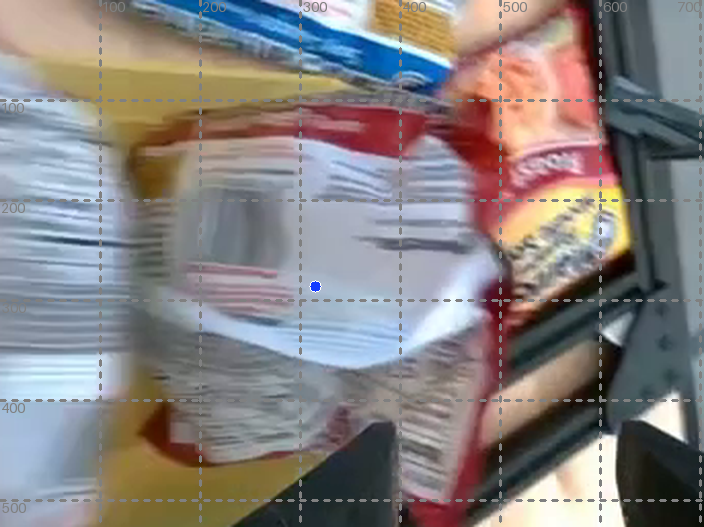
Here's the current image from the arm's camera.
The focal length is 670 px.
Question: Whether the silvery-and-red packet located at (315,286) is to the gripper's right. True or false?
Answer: false

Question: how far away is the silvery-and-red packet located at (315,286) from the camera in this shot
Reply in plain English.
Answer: 155 mm, roughly.

